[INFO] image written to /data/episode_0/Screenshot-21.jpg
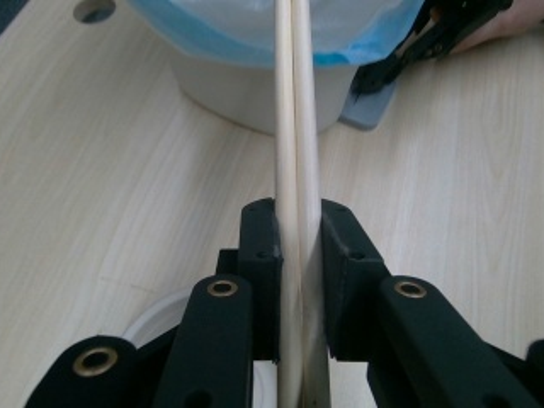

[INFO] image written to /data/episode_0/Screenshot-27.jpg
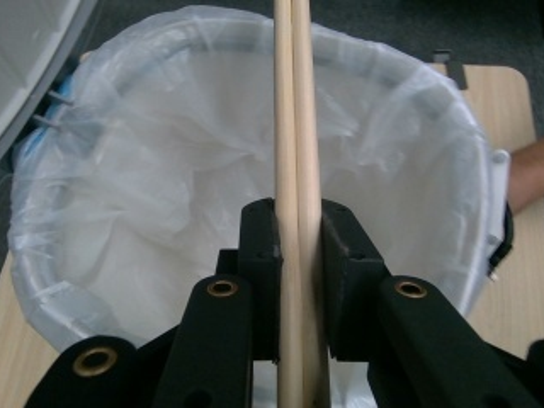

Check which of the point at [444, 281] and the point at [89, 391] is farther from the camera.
the point at [444, 281]
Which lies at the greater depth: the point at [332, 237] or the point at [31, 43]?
the point at [31, 43]
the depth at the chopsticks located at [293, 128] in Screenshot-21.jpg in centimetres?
approx. 10.9cm
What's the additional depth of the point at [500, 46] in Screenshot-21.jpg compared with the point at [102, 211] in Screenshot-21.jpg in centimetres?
approx. 7.9cm
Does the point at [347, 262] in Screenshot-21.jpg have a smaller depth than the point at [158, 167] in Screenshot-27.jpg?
yes
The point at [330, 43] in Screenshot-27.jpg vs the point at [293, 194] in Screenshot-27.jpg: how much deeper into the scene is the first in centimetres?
approx. 9.6cm
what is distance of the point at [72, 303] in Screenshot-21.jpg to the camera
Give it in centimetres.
approx. 27.6cm
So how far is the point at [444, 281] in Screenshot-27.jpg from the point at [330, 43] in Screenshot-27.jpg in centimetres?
approx. 13.2cm
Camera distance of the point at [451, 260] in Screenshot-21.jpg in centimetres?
approx. 29.2cm
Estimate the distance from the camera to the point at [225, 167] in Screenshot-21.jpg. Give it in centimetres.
approx. 32.7cm
